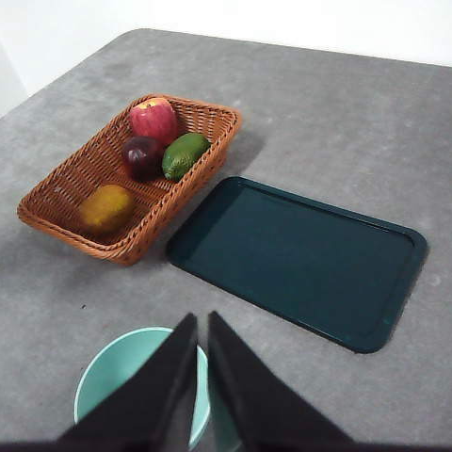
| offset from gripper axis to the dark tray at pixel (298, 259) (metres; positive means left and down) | -0.110, 0.138 |
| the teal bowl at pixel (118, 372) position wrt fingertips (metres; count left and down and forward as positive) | 0.078, 0.201, 0.218 |
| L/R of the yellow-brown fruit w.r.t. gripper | left |
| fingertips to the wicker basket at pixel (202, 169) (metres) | 0.421 |
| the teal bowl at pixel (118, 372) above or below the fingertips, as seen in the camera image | below |
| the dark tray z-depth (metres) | 0.480 |
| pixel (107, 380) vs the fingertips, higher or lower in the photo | lower |
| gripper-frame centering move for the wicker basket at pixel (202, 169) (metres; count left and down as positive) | -0.003, 0.055 |
